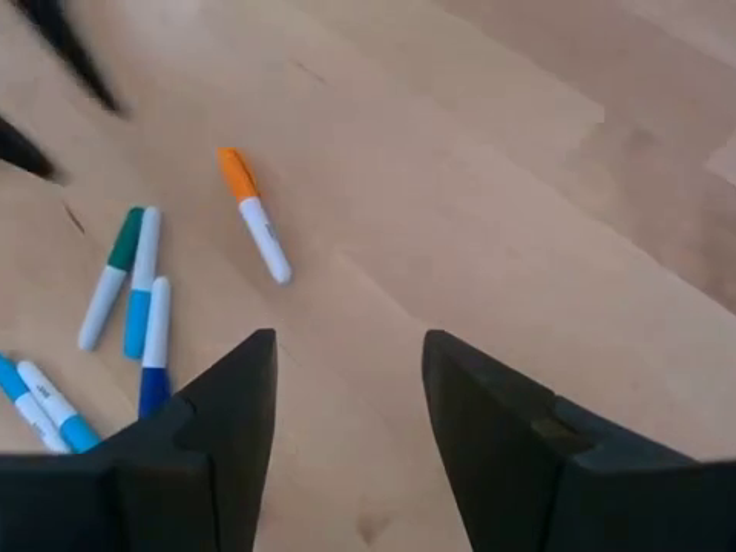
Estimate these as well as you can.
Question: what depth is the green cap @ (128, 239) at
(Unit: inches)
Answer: The green cap @ (128, 239) sits about 11 in away.

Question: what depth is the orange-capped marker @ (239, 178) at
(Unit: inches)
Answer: The orange-capped marker @ (239, 178) sits about 11 in away.

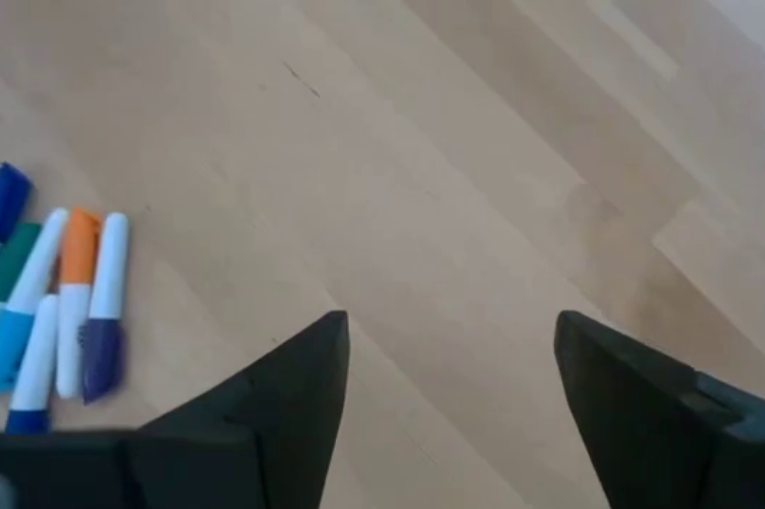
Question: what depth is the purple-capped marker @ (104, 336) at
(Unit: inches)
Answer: The purple-capped marker @ (104, 336) sits about 8 in away.

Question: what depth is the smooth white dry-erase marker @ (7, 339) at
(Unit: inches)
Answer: The smooth white dry-erase marker @ (7, 339) sits about 8 in away.

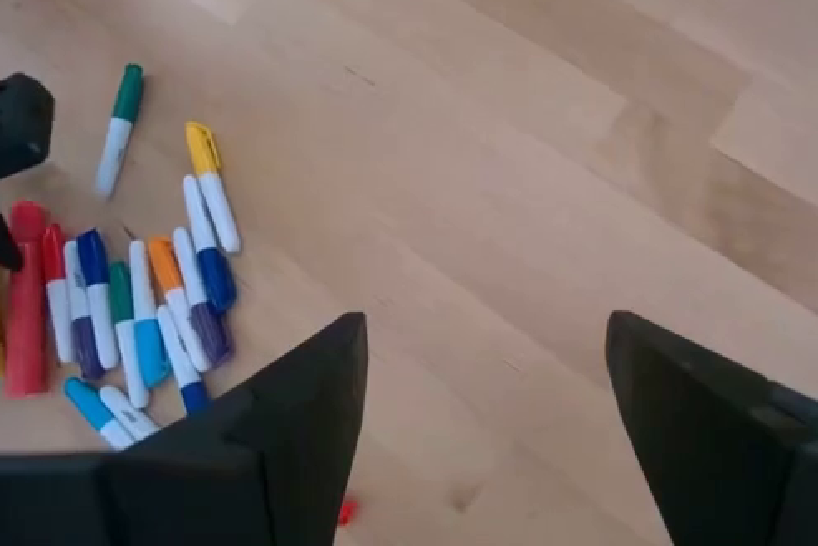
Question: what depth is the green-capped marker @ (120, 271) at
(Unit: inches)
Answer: The green-capped marker @ (120, 271) sits about 13 in away.

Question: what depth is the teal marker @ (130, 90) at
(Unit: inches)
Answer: The teal marker @ (130, 90) sits about 14 in away.

